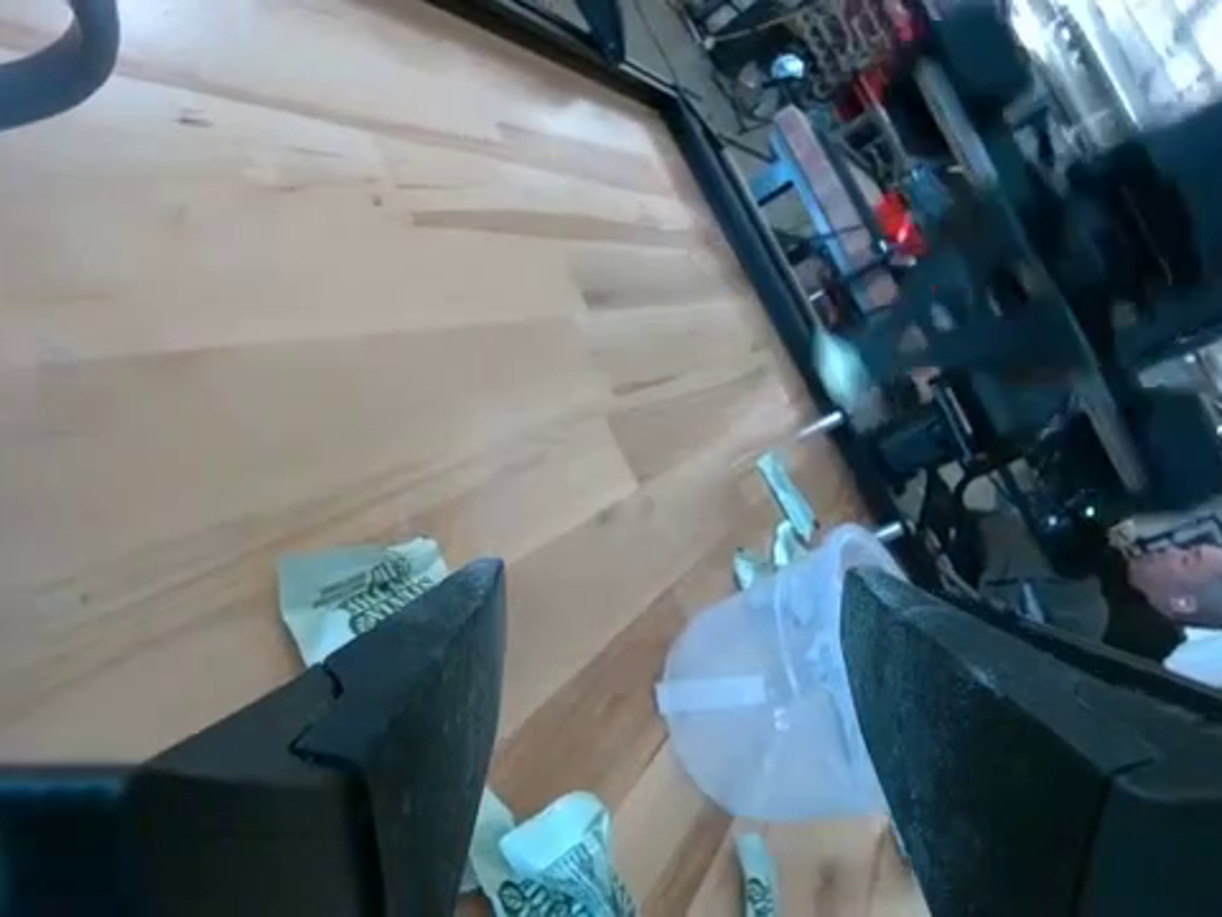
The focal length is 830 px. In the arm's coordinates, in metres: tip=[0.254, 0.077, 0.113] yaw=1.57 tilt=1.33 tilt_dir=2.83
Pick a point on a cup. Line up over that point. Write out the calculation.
Cup: pixel (772, 701)
Where the gripper would land: (184, 850)
Offset right in the image ≈ 0.155 m
Offset up in the image ≈ 0.088 m
Image right, in the arm's axes = (cos(yaw), sin(yaw)) = (cos(1.57), sin(1.57)) = (0.001, 1.000)
Image up, in the arm's axes = (-sin(yaw), cos(yaw)) = (-1.000, 0.001)
Move = offset right * image right + offset up * image up = 0.155 * (0.001, 1.000) + 0.088 * (-1.000, 0.001) = (-0.088, 0.155) m
New position = tip + move = (0.254, 0.077) + (-0.088, 0.155) = (0.166, 0.232) m
Length of the move = sqrt((-0.088)^2 + 0.155^2) = 0.178 m
Lined up already (within 0.02 m)? 0.178 >= 0.02, so no
